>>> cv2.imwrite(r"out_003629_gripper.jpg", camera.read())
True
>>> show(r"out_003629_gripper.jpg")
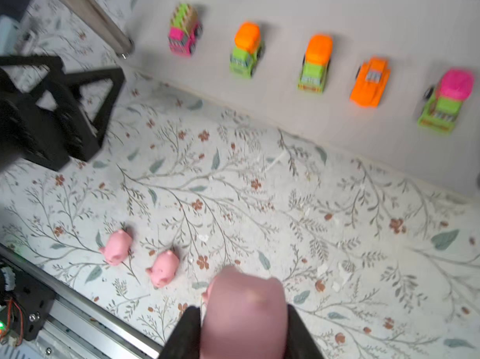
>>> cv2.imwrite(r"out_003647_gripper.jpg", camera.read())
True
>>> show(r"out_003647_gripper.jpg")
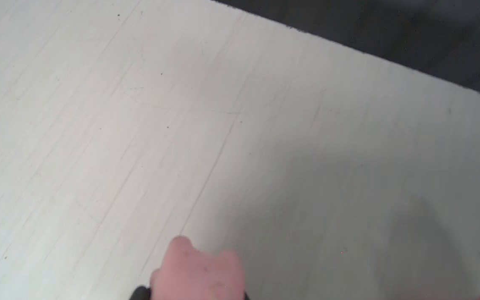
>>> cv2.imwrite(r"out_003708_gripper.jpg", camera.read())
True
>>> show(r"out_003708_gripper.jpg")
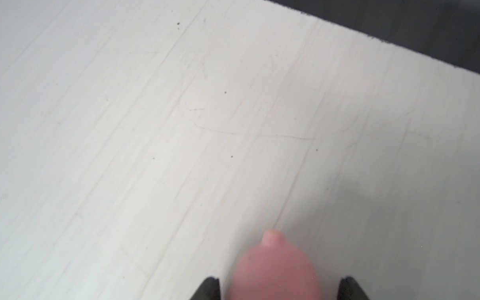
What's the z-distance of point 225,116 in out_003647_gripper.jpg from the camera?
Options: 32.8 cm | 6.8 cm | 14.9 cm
14.9 cm
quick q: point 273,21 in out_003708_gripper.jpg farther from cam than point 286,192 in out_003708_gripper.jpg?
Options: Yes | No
Yes
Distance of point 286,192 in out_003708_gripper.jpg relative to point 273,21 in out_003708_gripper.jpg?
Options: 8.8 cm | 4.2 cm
8.8 cm
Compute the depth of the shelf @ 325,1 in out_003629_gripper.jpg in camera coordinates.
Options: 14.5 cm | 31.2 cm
31.2 cm
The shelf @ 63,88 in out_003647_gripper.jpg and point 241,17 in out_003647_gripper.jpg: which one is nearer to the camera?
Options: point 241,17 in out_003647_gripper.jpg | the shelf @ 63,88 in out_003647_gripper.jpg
the shelf @ 63,88 in out_003647_gripper.jpg
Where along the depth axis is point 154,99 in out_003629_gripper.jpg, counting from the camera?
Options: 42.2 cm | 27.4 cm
42.2 cm
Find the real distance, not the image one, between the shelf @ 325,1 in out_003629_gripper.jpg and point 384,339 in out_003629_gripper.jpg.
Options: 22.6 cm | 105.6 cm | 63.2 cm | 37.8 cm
37.8 cm
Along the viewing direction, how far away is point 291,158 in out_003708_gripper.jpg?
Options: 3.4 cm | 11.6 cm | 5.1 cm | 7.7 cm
11.6 cm
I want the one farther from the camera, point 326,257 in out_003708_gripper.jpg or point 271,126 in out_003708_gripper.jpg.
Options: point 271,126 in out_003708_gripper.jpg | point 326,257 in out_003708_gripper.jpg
point 271,126 in out_003708_gripper.jpg
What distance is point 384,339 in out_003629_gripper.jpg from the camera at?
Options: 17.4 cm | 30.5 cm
30.5 cm
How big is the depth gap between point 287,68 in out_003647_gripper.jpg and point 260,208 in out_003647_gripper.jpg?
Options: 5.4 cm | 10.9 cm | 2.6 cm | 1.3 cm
2.6 cm
